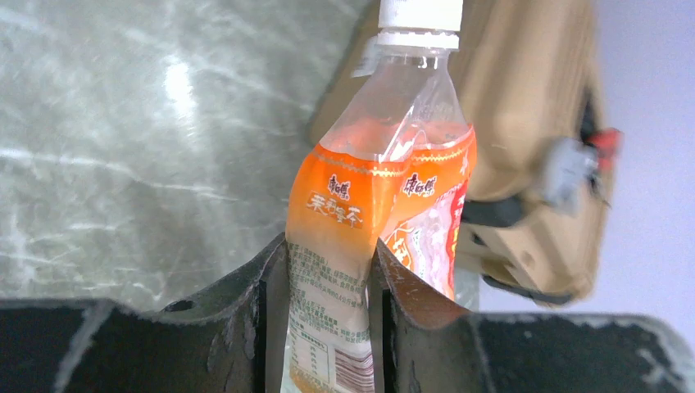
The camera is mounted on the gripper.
The range from the camera to pixel (137, 164) is 26.2 cm.
Seen from the camera, pixel (41, 259) lies at a depth of 22.7 cm.
The camera's distance to pixel (132, 94) comes out to 25.5 cm.
Out of pixel (336, 341) and pixel (547, 185), the one further from the camera is pixel (547, 185).
